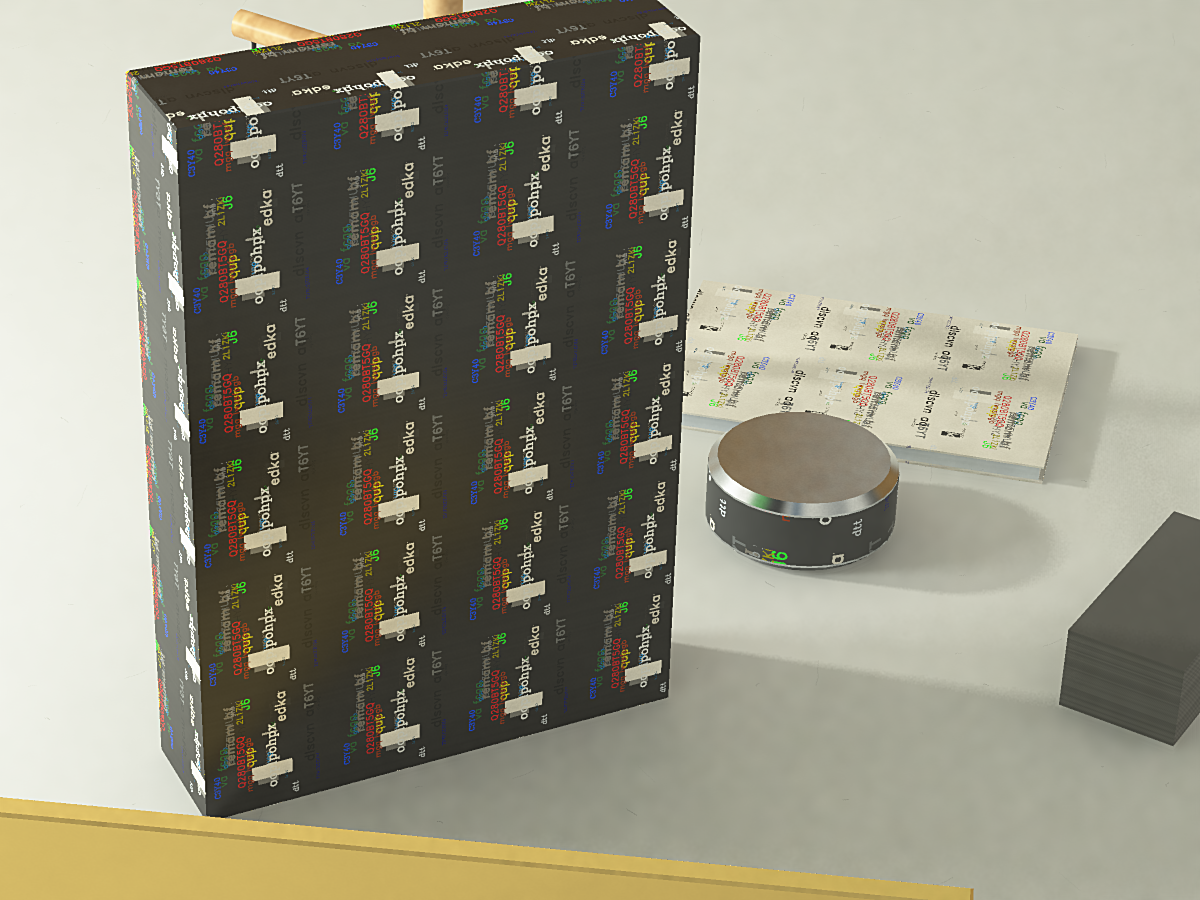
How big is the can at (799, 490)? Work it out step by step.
Real size ≈ 8.3 cm
Edges: (707, 484), (896, 497)
Apparent size = √((896 - 707)² + (497 - 484)²) = 189 px
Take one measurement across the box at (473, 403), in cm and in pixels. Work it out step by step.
Real size ≈ 20.9 cm
Edges: (144, 421), (682, 392)
Apparent size = √((682 - 144)² + (421 - 392)²) = 539 px
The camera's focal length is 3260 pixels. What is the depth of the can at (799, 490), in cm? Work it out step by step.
Distance from the camera = focal length × real size / apparent size = 3260 × 8.3 / 189 = 143.2 cm
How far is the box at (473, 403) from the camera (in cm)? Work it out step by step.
Distance from the camera = focal length × real size / apparent size = 3260 × 20.9 / 539 = 126.4 cm
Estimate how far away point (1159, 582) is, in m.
1.36
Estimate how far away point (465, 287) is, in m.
1.20
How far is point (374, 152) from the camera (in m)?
1.15
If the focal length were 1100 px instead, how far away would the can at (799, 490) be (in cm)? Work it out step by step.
Distance from the camera = focal length × real size / apparent size = 1100 × 8.3 / 189 = 48.3 cm
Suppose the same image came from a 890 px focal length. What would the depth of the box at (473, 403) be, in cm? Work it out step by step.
Distance from the camera = focal length × real size / apparent size = 890 × 20.9 / 539 = 34.5 cm
